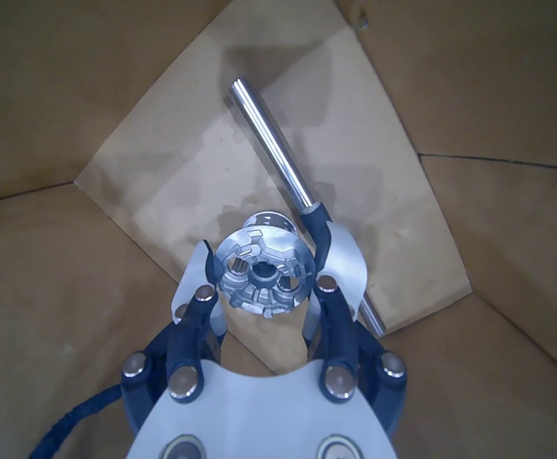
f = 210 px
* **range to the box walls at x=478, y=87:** 6.8 cm.
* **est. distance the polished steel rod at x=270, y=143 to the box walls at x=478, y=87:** 10.0 cm.
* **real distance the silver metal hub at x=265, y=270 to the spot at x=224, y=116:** 10.4 cm.
